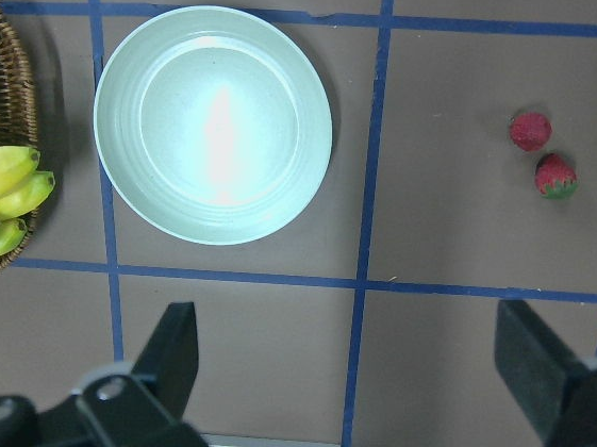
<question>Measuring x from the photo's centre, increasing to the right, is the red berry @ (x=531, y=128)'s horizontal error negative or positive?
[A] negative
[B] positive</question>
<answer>[B]</answer>
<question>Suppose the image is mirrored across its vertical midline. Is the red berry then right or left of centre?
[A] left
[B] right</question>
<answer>[A]</answer>
